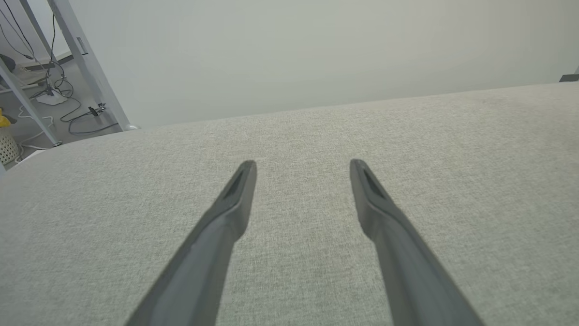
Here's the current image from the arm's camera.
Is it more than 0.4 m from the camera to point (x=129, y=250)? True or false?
false
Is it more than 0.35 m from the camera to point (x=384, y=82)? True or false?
true
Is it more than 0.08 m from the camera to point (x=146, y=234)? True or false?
true
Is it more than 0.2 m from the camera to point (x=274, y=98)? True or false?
true
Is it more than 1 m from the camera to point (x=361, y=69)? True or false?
false
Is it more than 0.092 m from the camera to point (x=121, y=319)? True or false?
true
